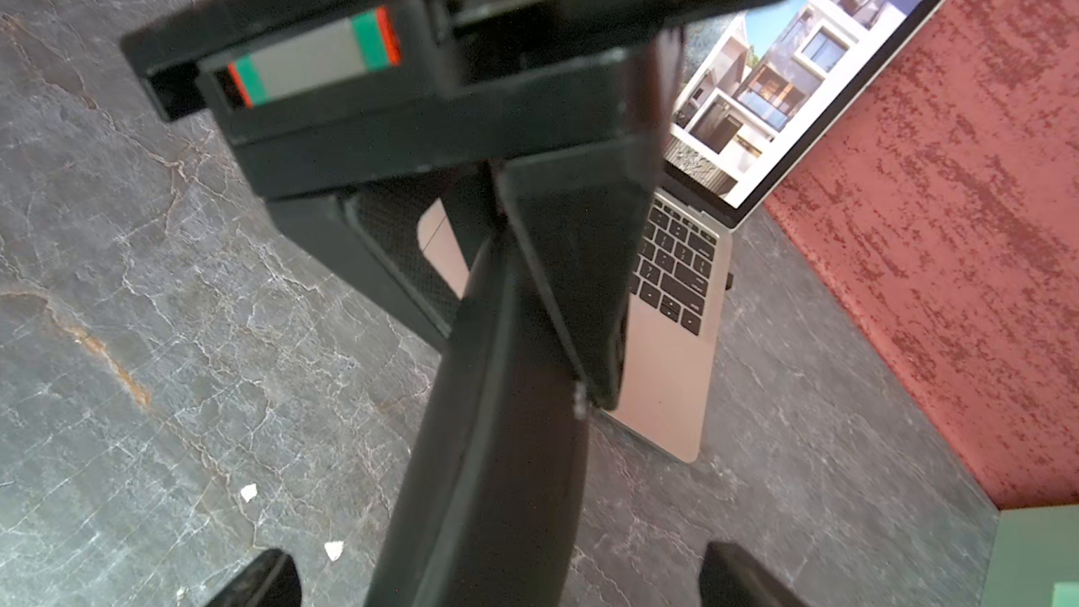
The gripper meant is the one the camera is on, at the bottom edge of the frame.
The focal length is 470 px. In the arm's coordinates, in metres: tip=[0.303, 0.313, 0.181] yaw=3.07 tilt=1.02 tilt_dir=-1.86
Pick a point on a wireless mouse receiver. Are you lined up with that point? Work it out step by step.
Wireless mouse receiver: pixel (731, 280)
Going straight down, the gripper lands at: (385, 585)
Error right in the picture: about 0.268 m
Error up in the picture: about 0.219 m
Picture right, in the arm's axes = (cos(yaw), sin(yaw)) = (cos(3.07), sin(3.07)) = (-0.997, 0.072)
Picture up, in the arm's axes = (-sin(yaw), cos(yaw)) = (-0.072, -0.997)
Move = error right * picture right + error up * picture up = 0.268 * (-0.997, 0.072) + 0.219 * (-0.072, -0.997) = (-0.283, -0.199) m
New position = tip + move = (0.303, 0.313) + (-0.283, -0.199) = (0.020, 0.114) m
Distance to move = sqrt((-0.283)^2 + (-0.199)^2) = 0.346 m
Lined up (within 0.02 m)? 0.346 >= 0.02, so no
